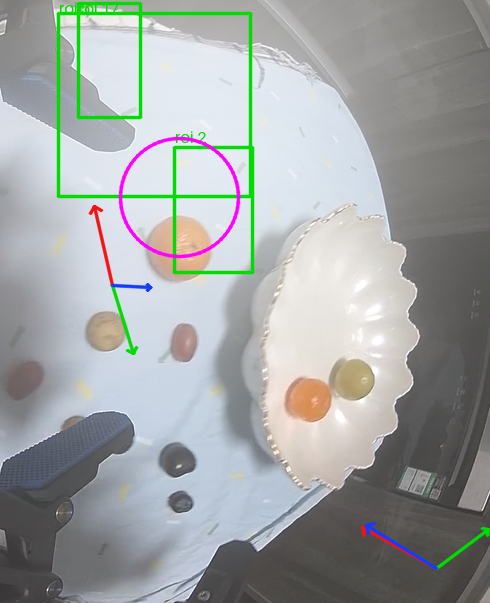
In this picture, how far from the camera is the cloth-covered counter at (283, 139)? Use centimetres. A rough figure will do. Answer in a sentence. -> From the viewpoint of this photo, the cloth-covered counter at (283, 139) is 31 cm away.
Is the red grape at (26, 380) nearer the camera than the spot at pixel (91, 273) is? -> yes
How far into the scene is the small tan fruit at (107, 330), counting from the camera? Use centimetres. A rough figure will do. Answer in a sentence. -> The distance between the camera and the small tan fruit at (107, 330) comes out to 18 cm.
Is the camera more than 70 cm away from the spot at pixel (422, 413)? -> no
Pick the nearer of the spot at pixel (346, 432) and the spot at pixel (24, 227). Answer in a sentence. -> When the spot at pixel (346, 432) and the spot at pixel (24, 227) are compared by distance to the camera, the closer is the spot at pixel (24, 227).
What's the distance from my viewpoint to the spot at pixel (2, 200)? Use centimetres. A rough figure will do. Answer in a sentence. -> In camera coordinates, the spot at pixel (2, 200) has a depth of 15 cm.
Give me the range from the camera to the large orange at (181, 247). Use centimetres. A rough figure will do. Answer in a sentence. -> The large orange at (181, 247) lies at roughly 21 cm from the camera.
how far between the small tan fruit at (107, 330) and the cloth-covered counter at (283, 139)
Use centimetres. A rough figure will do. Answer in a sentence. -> A straight line from the small tan fruit at (107, 330) to the cloth-covered counter at (283, 139) would be 26 cm long.
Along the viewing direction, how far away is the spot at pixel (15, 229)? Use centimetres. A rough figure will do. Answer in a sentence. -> The estimated depth of the spot at pixel (15, 229) from the camera is 16 cm.
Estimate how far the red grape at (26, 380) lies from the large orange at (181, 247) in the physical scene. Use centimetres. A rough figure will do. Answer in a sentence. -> The red grape at (26, 380) lies at a distance from the large orange at (181, 247) of about 14 cm.
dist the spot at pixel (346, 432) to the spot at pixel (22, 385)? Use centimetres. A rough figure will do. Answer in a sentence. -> Between the spot at pixel (346, 432) and the spot at pixel (22, 385), the distance is 34 cm.
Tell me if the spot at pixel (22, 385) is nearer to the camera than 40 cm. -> yes
